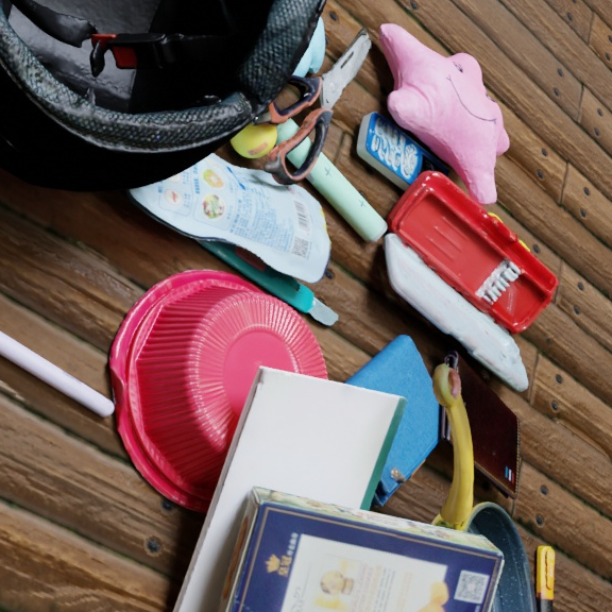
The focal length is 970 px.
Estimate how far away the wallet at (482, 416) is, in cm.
91.4
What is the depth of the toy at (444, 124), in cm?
97.2
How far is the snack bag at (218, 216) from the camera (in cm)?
78.4
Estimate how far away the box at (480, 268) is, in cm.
94.0
